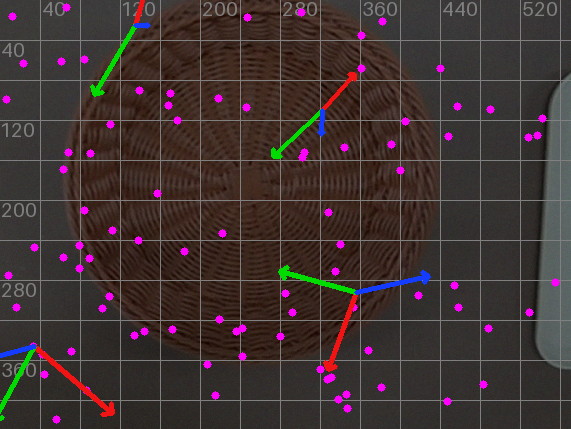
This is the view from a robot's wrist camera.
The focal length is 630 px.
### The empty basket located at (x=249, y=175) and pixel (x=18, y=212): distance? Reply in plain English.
Roughly 21.1 centimetres in a straight line.

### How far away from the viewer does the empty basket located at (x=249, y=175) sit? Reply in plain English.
Close to 53.8 centimetres.

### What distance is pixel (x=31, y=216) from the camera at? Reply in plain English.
Approximately 54.8 centimetres.

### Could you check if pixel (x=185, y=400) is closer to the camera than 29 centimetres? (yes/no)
no

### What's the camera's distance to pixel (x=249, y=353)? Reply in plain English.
Estimated at 52.3 centimetres.

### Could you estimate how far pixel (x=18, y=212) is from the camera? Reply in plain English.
The depth is 54.7 centimetres.

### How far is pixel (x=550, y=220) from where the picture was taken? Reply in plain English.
Around 56.9 centimetres.

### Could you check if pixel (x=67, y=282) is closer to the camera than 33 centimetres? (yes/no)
no

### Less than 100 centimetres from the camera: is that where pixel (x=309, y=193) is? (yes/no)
yes

